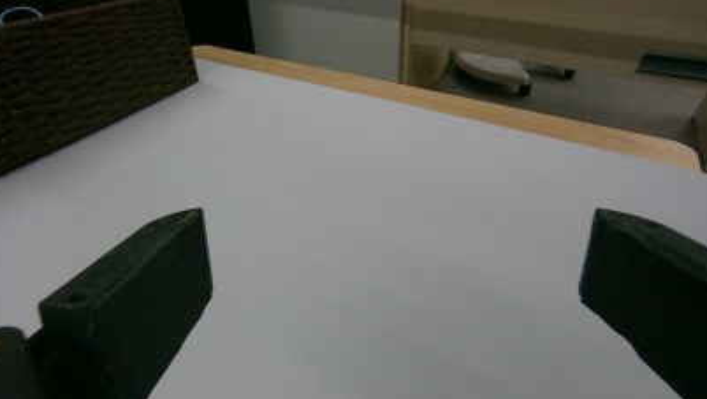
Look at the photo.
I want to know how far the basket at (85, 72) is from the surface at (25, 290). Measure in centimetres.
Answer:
25.4
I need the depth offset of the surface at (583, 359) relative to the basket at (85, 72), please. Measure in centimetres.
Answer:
-19.5
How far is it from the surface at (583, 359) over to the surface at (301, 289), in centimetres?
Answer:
17.9
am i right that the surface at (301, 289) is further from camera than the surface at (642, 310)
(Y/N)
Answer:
Y
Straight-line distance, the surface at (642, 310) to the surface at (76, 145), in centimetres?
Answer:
51.2
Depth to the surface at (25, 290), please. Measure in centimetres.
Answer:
27.3
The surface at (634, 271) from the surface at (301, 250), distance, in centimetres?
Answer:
24.1
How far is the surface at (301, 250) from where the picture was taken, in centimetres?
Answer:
29.4
